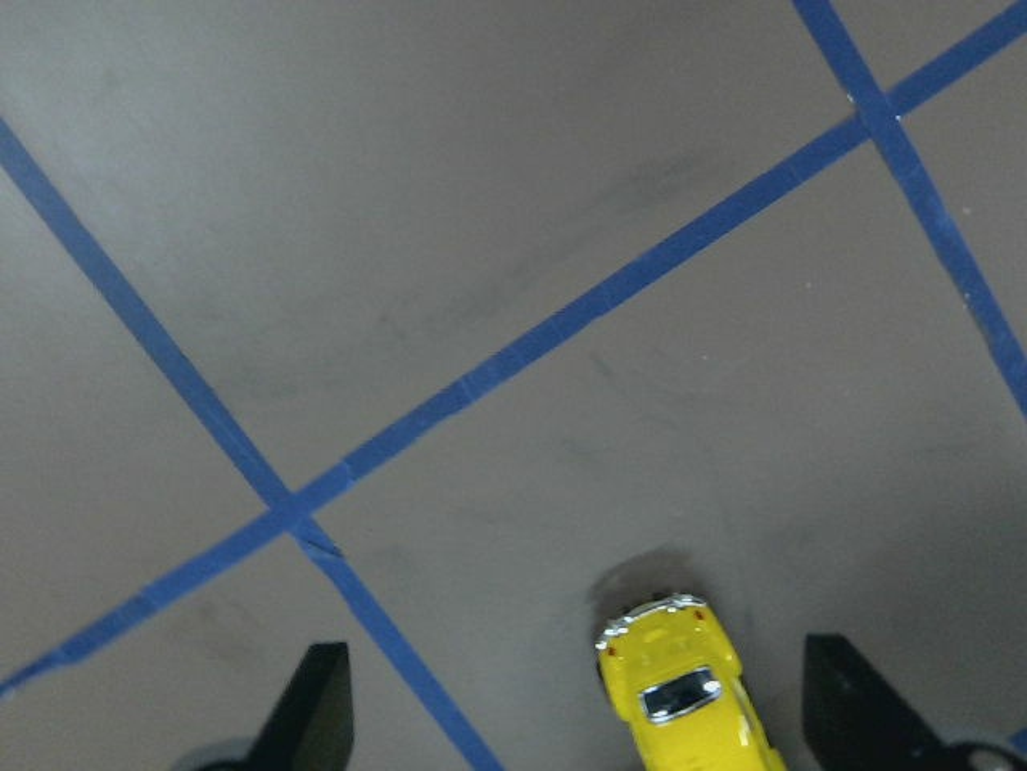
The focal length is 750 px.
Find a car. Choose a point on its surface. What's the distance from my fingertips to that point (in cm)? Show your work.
Where the fingertips would meet: pixel (571, 654), depth ~ 16.0 cm
Car: pixel (668, 662), depth ~ 25.2 cm
Forward = object depth - fingertip depth = 25.2 - 16.0 = 9.2 cm
Right of the fingertips ~ 3.9 cm
Down from the fingertips ~ 3.6 cm
Straight-line distance = sqrt(forward**2 + right**2 + down**2) = sqrt(9.2**2 + 3.9**2 + 3.6**2) = 10.6 cm
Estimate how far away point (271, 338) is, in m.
0.255
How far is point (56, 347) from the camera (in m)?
0.254
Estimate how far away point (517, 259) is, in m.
0.251
